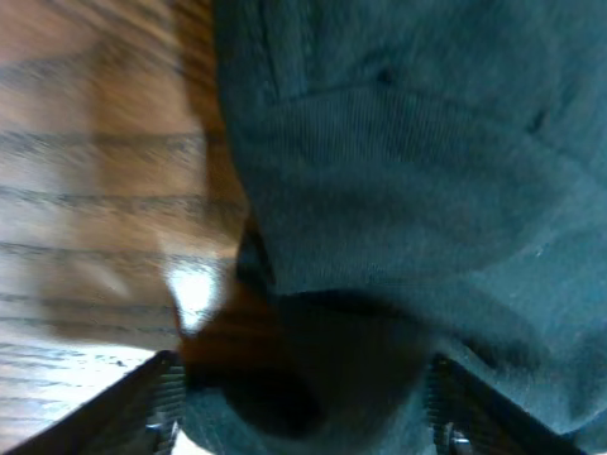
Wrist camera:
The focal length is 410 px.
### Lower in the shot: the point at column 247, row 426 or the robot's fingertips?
The point at column 247, row 426 is lower in the shot.

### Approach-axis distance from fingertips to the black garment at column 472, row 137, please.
1.1 centimeters or so.

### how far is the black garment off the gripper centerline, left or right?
Best guess: 3.4 centimeters right.

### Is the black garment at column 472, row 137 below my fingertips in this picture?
No.

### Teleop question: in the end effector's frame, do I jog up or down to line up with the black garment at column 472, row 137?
Move the gripper up.

